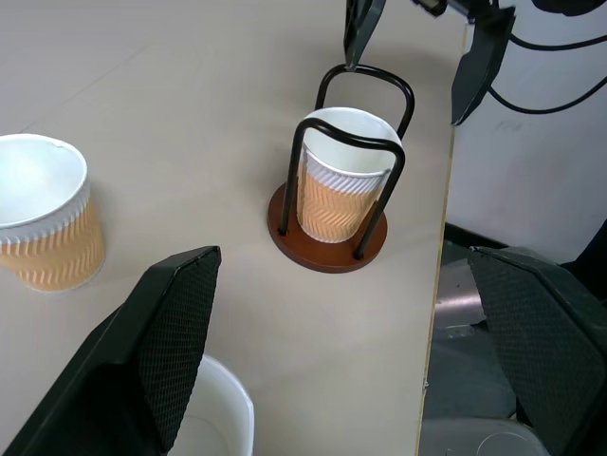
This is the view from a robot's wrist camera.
Need to know the nearer one: the spot at pixel (153, 113) or the spot at pixel (498, 241). The closer one is the spot at pixel (153, 113).
Determine whether the spot at pixel (116, 167) or the spot at pixel (113, 84) is closer to the camera. The spot at pixel (116, 167) is the nearer one.
Between the spot at pixel (115, 290) and the spot at pixel (227, 162), what's closest to the camera? The spot at pixel (115, 290) is nearer the lens.
